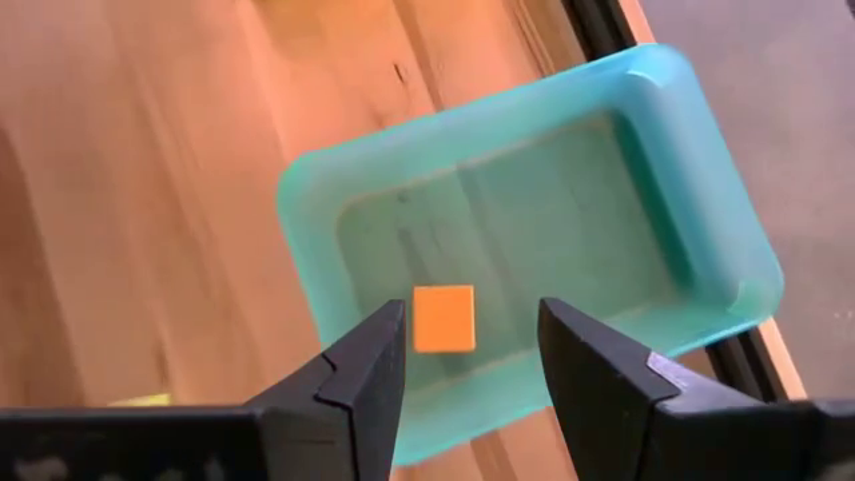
The separation between the fingertips and the orange block seen at (444, 302) measures 9.8 cm.
From the fingertips, the distance to the teal bin seen at (556, 191) comes to 15.7 cm.
